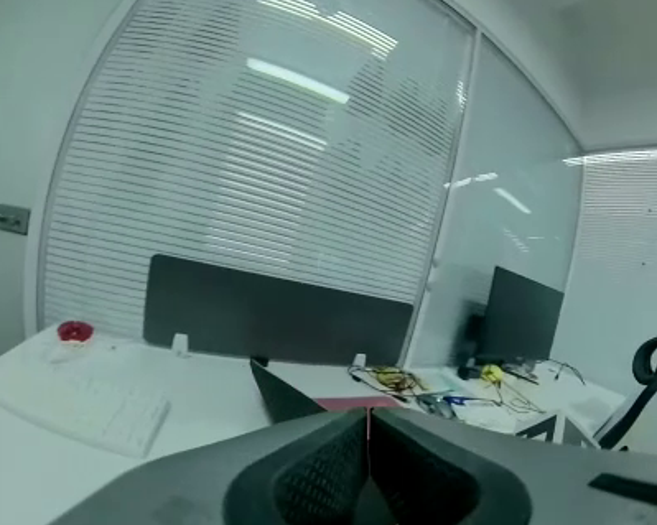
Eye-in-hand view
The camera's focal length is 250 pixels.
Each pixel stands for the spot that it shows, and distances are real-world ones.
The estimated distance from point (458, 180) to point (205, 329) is 98.4 centimetres.
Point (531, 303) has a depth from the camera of 85.1 centimetres.
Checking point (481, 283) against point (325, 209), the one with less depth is point (325, 209).
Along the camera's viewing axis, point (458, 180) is 85.8 centimetres out.
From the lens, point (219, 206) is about 64.2 centimetres away.
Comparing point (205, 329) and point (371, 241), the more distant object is point (371, 241).
